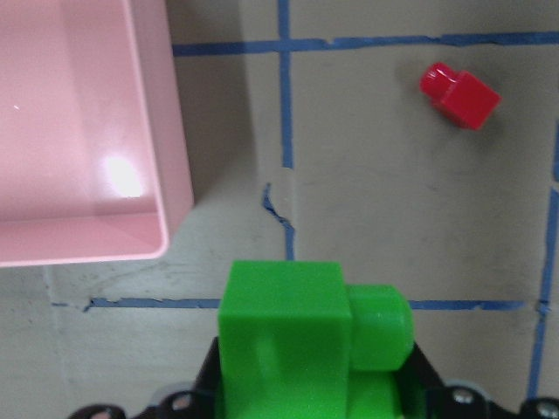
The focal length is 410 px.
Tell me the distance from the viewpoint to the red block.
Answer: Around 31.9 cm.
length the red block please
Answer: Around 6.1 cm.
